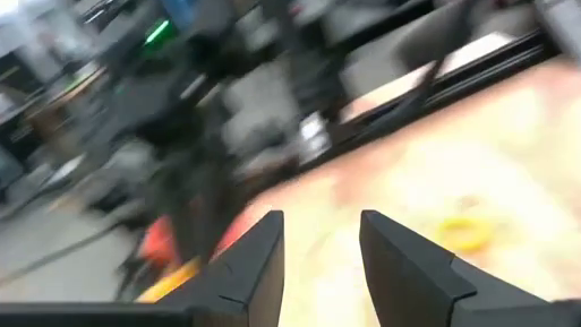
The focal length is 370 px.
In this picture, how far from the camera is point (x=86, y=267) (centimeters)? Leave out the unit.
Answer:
254.5
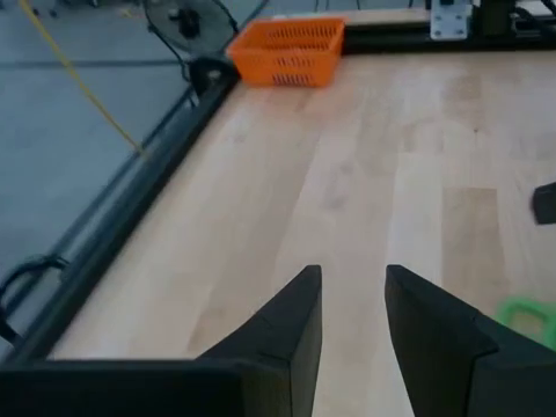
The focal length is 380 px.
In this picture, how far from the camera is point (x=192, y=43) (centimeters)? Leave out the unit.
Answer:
246.9
